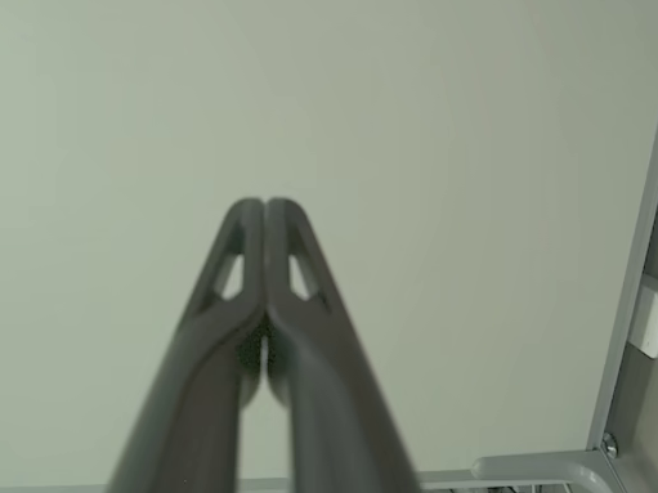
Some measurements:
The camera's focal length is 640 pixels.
Taking 0.4 meters as the threshold, is point (611, 215) beyond it from the camera?
[A] Yes
[B] No
[A] Yes
Which is nearer in depth, point (428, 435) or point (629, 148)?
[A] point (629, 148)
[B] point (428, 435)
[A] point (629, 148)
From this vantage point, how far off is point (193, 222)?
[A] 1.366 meters
[B] 0.712 meters
[C] 0.371 meters
[D] 0.194 meters
[B] 0.712 meters
Estimate, in the real 3D scene, the distance from point (629, 148) to point (428, 435).
[A] 0.968 meters
[B] 0.674 meters
[C] 0.470 meters
[D] 1.389 meters
[C] 0.470 meters
Estimate the distance from the camera to point (161, 227).
[A] 0.385 meters
[B] 0.712 meters
[B] 0.712 meters
Guess how far point (81, 308) is from the lens.
[A] 0.759 meters
[B] 0.361 meters
[C] 0.524 meters
[A] 0.759 meters
Camera distance of point (592, 169)?
[A] 1.348 meters
[B] 0.728 meters
[B] 0.728 meters
